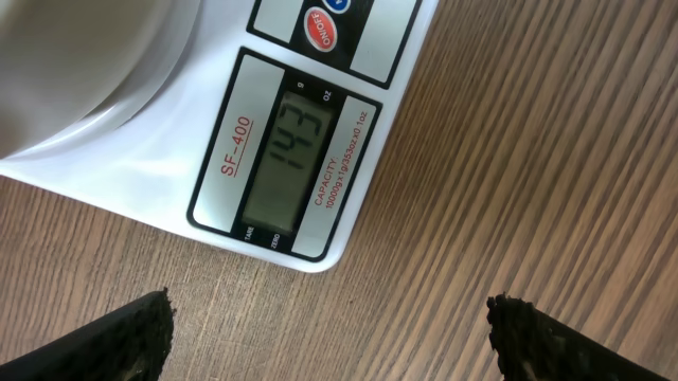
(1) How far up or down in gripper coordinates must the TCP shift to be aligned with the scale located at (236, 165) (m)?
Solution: Up 0.025 meters
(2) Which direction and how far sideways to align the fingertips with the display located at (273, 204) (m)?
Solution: Left 0.025 meters
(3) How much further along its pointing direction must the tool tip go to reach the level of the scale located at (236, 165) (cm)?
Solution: 4.8 centimeters
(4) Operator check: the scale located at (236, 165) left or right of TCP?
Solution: Left
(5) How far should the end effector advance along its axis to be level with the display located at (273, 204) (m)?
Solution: 0.045 meters
